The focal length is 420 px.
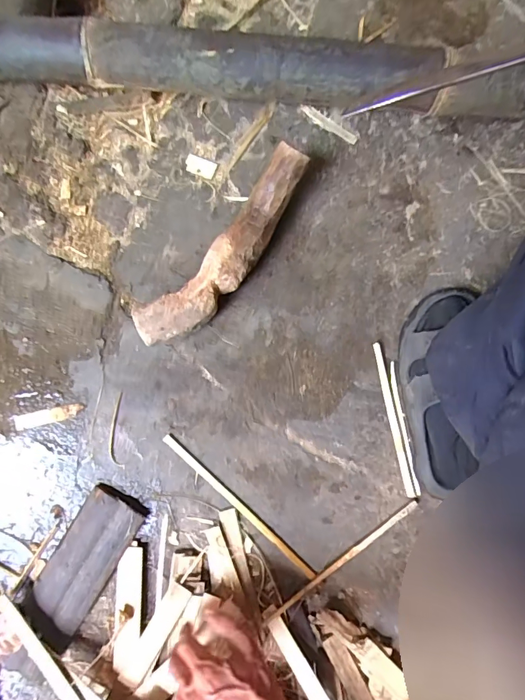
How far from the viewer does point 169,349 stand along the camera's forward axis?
54.3 centimetres

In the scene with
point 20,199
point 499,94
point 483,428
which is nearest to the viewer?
point 483,428

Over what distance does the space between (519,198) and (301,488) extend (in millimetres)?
473

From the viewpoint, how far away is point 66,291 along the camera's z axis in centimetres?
54.7

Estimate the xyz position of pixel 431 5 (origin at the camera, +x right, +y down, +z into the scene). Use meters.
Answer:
(0.225, -0.460, 0.562)

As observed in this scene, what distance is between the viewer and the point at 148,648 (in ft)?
1.63

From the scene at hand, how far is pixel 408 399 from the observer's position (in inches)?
20.58

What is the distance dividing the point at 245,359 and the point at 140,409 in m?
0.15

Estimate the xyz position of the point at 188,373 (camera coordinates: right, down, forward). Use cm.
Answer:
(-9.6, 3.0, 54.5)

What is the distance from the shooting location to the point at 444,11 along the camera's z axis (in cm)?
56.4

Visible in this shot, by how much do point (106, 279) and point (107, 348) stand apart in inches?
3.60

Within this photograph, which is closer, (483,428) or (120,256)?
(483,428)

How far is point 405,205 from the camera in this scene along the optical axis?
21.86 inches

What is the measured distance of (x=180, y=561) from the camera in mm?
513

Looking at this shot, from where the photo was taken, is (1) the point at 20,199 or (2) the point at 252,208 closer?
(2) the point at 252,208

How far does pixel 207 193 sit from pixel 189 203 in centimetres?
2.8

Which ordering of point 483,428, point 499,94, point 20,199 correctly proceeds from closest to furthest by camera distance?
point 483,428 < point 499,94 < point 20,199

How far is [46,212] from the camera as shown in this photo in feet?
1.85

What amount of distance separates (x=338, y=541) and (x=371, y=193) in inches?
17.72

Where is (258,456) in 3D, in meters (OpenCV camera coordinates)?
(-0.006, 0.136, 0.537)

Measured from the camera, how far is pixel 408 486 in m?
0.52

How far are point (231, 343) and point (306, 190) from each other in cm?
22.9

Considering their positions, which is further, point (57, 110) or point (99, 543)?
point (57, 110)
